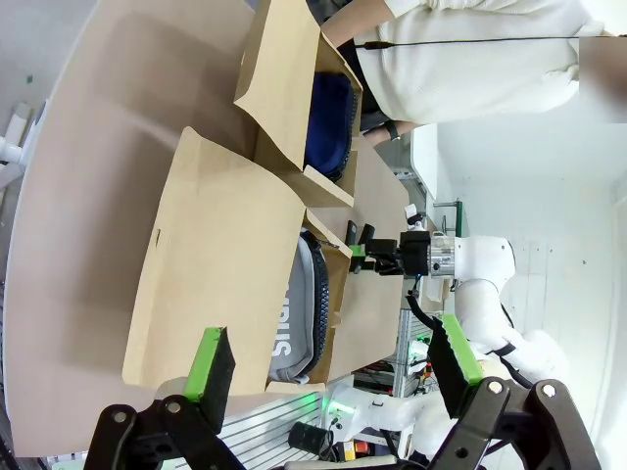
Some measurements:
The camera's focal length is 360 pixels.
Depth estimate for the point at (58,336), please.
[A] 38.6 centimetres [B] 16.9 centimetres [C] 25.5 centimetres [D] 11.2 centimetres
[C]
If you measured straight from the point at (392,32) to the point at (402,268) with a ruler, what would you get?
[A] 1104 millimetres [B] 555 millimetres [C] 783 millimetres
[B]
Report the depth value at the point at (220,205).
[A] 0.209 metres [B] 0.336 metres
[B]
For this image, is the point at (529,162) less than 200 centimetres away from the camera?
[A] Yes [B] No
[B]
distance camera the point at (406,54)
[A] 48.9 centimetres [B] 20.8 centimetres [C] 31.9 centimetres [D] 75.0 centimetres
[D]
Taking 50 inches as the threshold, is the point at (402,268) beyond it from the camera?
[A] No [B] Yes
[A]
